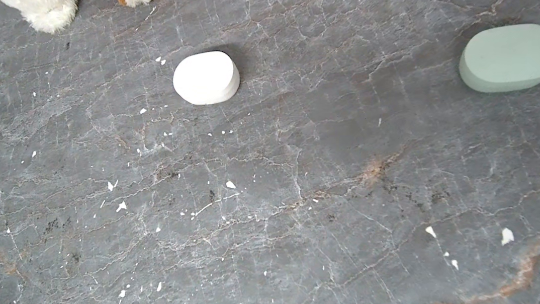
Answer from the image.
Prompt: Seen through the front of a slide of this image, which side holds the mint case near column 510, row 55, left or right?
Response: right

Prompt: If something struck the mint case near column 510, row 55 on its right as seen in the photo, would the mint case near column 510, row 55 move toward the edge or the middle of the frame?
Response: the middle

